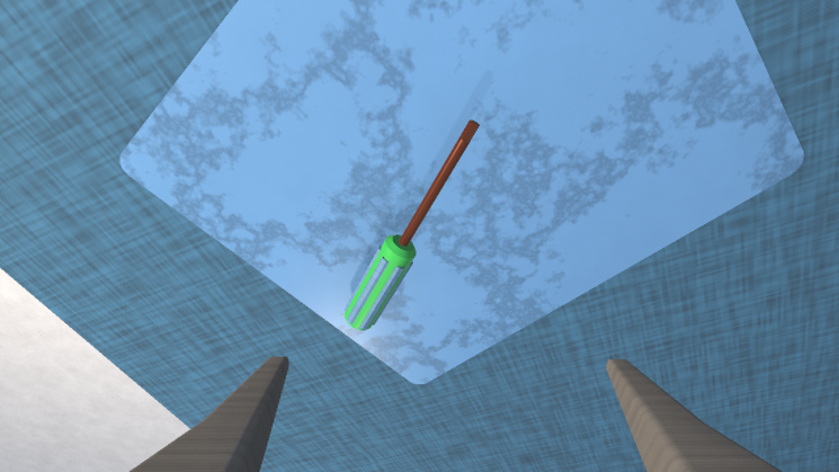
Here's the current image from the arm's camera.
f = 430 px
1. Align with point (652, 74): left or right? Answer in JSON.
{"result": "right"}
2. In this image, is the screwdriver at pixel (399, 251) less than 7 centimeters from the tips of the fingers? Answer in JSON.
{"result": false}
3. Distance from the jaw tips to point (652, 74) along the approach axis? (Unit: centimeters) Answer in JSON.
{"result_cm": 12.7}
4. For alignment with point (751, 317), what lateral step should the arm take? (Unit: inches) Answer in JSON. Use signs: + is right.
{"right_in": 8.6}
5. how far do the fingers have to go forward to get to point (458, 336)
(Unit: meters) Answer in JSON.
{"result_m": 0.135}
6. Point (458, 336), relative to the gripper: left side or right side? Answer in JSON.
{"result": "right"}
